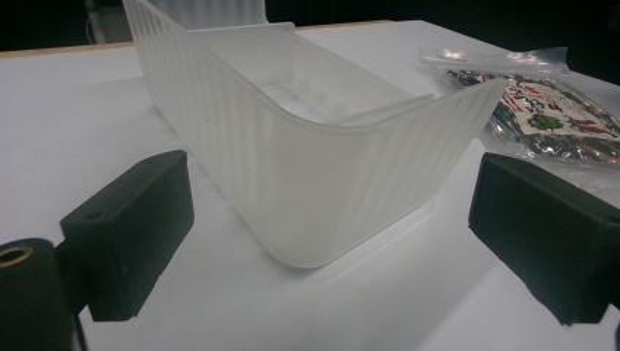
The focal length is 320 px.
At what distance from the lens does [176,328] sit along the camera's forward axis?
0.433 ft

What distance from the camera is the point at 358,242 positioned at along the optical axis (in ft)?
0.56

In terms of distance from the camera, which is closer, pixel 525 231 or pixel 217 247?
pixel 525 231

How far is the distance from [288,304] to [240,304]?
0.072 ft

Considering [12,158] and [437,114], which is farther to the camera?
[12,158]

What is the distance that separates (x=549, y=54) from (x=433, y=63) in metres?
0.20

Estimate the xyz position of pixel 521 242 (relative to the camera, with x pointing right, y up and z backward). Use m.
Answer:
(0.052, -0.016, -0.077)

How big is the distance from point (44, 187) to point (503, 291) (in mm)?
262

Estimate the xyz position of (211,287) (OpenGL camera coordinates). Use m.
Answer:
(-0.046, -0.052, -0.148)

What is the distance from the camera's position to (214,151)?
172mm

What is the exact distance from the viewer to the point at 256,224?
0.526 feet

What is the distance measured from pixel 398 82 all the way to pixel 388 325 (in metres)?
0.30

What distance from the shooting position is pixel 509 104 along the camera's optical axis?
314mm

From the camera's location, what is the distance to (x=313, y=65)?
281mm

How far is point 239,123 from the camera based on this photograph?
0.412 ft

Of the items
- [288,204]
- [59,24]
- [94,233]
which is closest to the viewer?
[94,233]

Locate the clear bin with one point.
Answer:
[315, 182]

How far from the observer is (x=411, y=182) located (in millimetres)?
159
